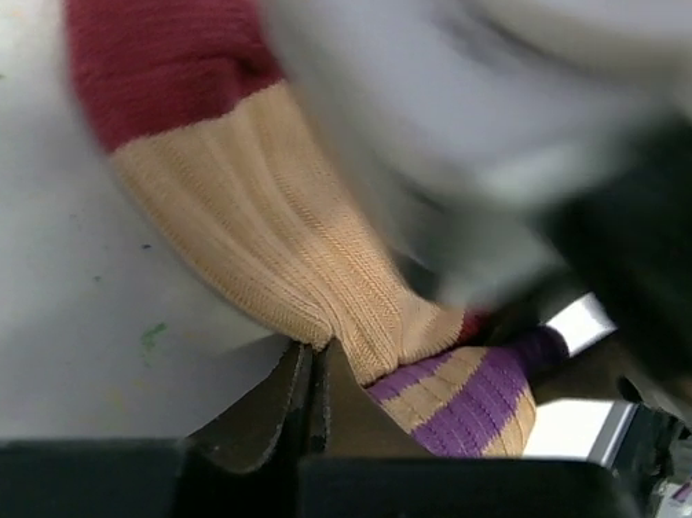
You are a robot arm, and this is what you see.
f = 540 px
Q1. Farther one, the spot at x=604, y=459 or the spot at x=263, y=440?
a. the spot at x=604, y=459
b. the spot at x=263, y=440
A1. a

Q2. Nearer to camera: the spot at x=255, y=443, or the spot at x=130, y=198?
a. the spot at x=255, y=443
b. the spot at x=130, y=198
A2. a

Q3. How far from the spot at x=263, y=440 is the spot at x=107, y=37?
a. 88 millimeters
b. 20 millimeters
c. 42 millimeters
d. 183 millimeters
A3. a

